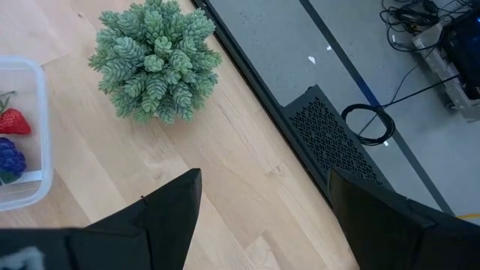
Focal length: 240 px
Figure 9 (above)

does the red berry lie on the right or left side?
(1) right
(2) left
2
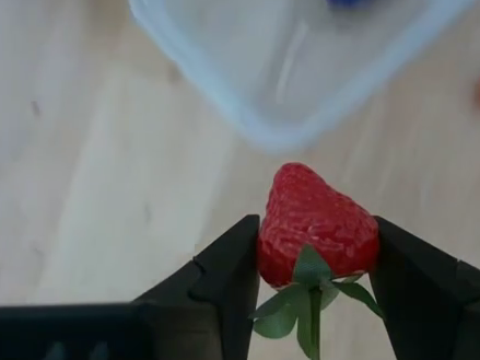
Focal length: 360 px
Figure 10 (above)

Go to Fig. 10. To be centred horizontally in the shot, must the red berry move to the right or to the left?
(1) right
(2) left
2
